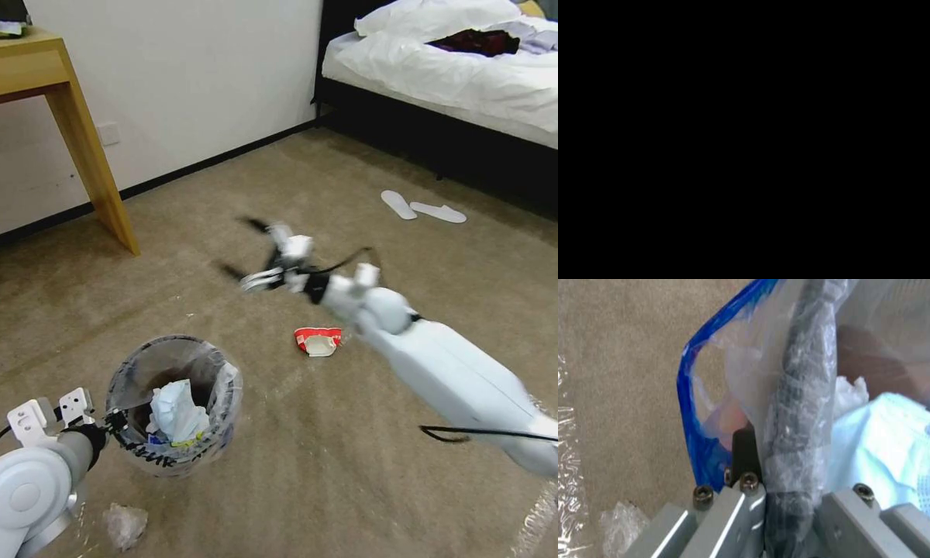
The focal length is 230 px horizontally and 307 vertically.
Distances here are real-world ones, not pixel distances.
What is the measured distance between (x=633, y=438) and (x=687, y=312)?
0.228m

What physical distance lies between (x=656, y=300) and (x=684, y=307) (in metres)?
0.055

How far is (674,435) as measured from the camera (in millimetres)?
448

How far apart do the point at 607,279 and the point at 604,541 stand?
0.371 meters

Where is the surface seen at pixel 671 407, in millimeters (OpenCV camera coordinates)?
(-144, -16, 455)

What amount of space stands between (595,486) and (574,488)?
1.24 inches

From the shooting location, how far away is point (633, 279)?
18.64 inches

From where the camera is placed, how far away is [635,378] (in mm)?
448

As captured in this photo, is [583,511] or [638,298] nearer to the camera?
[583,511]

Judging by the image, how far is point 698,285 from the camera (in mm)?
516

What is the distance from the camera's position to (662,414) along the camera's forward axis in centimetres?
44.9

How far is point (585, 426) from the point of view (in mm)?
411

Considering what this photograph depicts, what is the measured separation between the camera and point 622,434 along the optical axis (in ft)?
1.401

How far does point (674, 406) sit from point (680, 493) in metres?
0.129

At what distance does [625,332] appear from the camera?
1.490 feet

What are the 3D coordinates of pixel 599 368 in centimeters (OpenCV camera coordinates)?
(-27.1, -7.0, 43.2)

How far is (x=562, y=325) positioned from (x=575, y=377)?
7.6 centimetres

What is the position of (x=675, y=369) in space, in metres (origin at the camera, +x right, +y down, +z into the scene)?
(-0.139, -0.075, 0.470)

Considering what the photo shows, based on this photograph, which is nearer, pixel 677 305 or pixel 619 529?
pixel 619 529

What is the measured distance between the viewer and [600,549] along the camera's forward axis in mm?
386
